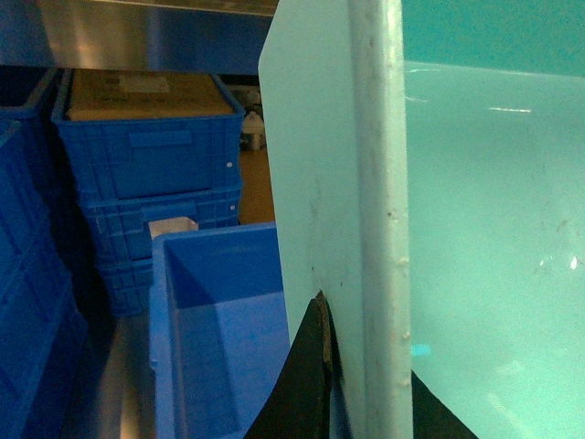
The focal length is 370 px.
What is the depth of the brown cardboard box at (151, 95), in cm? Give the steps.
Physical span ≈ 27.4 cm
Endpoints: (70, 95), (221, 95)
Span in the image = 221 - 70 = 151 px
Distance = focal length · physical span / span in the image = 370 · 27.4 / 151 = 67.1 cm
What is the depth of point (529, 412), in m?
0.172
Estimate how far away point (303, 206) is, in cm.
10.5
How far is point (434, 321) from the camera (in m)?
0.166
